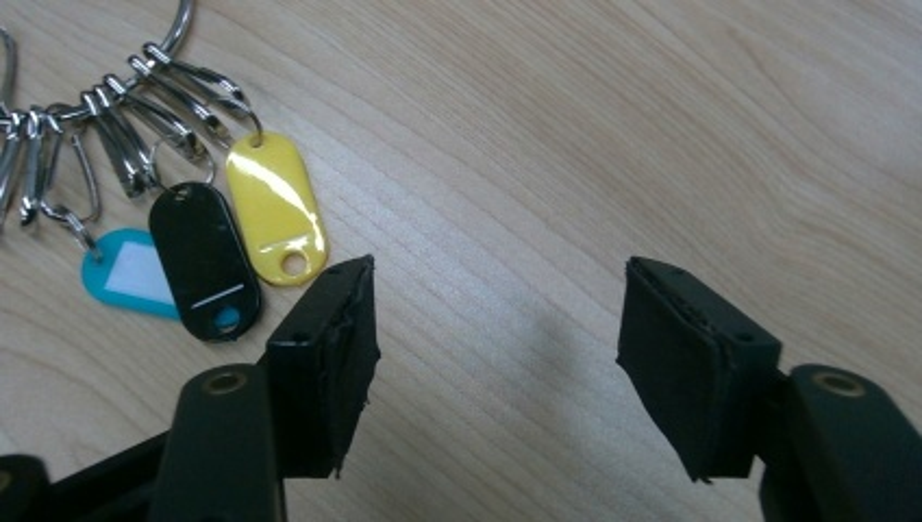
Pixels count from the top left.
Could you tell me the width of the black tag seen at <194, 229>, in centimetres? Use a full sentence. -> The black tag seen at <194, 229> measures 2 cm across.
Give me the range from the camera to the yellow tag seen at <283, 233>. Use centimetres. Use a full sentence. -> The depth of the yellow tag seen at <283, 233> is 14 cm.
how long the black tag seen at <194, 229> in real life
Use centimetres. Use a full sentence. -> At full length, the black tag seen at <194, 229> measures close to 5 cm.
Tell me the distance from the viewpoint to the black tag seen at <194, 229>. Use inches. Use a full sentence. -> In this image, the depth of the black tag seen at <194, 229> is roughly 5 in.
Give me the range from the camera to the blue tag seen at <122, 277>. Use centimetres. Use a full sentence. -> The blue tag seen at <122, 277> sits 13 cm from the camera.
